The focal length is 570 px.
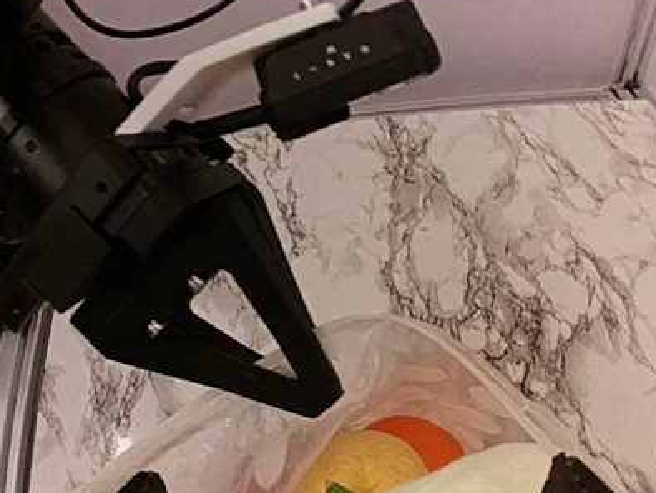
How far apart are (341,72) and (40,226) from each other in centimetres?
8.9

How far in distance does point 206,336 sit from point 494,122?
526mm

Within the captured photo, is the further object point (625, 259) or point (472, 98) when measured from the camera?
point (472, 98)

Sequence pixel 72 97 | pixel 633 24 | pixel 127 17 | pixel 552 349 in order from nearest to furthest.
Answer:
pixel 72 97
pixel 552 349
pixel 127 17
pixel 633 24

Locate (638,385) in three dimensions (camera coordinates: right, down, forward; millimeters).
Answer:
(250, 116, 409)

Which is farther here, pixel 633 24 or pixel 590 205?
pixel 633 24

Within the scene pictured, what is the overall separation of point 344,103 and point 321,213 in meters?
0.39

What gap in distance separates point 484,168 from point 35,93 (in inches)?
19.34

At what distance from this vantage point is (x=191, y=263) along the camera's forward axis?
0.528 feet

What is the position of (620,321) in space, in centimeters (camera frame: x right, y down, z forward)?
(25.2, 6.7, 44.9)

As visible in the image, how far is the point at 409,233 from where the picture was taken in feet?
1.73

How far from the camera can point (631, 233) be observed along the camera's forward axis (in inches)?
20.13

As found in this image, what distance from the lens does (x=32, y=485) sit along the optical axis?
0.38 metres

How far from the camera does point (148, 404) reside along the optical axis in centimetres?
42.3

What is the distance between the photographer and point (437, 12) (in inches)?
25.03

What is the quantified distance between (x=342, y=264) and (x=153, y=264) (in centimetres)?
35.3

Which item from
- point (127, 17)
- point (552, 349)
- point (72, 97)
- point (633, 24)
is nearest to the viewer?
point (72, 97)

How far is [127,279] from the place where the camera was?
0.521 feet

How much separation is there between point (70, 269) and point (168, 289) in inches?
1.24

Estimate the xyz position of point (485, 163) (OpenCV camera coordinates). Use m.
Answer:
(0.166, -0.086, 0.582)

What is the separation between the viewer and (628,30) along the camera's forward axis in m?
0.67

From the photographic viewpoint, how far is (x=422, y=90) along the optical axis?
2.336 ft
